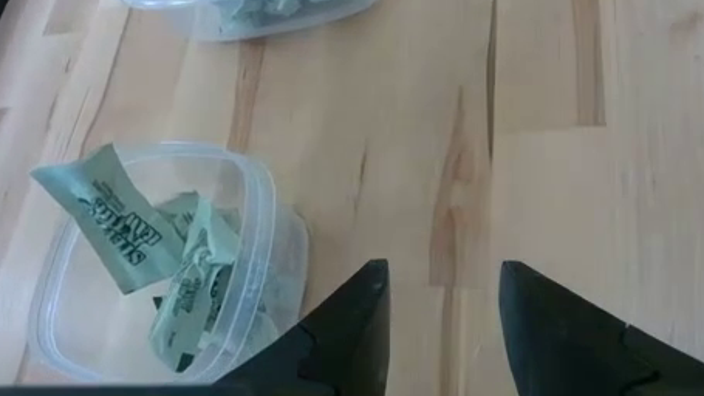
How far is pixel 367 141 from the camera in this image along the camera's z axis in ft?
0.733

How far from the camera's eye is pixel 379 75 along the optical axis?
233mm

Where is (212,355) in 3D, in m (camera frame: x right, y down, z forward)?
(-0.041, 0.046, 0.152)

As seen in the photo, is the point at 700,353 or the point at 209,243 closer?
the point at 700,353

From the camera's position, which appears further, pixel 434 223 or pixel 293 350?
pixel 434 223

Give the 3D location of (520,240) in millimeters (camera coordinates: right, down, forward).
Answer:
(63, 16, 181)

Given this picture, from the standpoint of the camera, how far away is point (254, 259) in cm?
16.2

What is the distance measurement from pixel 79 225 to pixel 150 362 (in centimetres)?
7.7

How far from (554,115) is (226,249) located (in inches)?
5.34

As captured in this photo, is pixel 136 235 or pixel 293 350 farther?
pixel 136 235

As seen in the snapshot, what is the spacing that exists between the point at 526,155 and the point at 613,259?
0.166 ft

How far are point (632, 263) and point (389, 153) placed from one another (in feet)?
0.343

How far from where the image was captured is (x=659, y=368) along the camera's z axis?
5.8cm

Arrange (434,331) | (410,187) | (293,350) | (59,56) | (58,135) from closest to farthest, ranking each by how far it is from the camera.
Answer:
(293,350) < (434,331) < (410,187) < (58,135) < (59,56)

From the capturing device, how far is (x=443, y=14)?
0.231 meters

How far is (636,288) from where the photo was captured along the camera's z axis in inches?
6.29

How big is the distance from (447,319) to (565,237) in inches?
2.06

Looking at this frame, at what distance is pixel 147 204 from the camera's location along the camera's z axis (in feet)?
0.602

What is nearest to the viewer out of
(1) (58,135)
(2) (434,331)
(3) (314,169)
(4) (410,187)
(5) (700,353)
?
(5) (700,353)

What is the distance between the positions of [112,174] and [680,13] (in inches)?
8.74

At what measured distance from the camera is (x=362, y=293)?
88 millimetres

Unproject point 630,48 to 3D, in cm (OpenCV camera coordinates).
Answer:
(11.1, -6.0, 18.9)

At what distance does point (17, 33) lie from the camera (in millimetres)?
368
